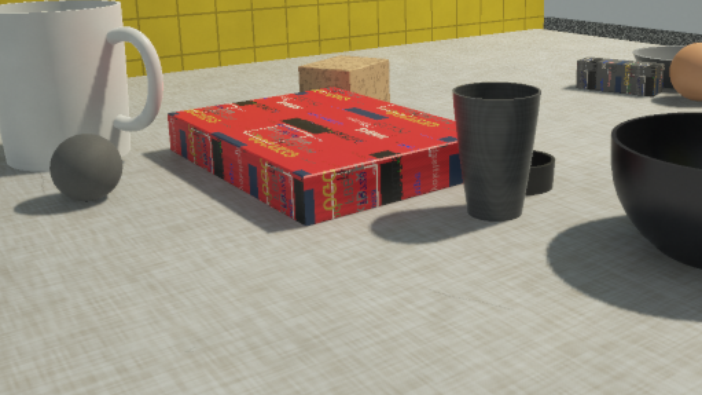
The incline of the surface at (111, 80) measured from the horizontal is 88°.
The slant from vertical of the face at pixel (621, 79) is 0°.
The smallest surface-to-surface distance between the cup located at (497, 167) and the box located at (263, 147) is 1.1 inches.
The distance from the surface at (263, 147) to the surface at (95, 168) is 3.7 inches.
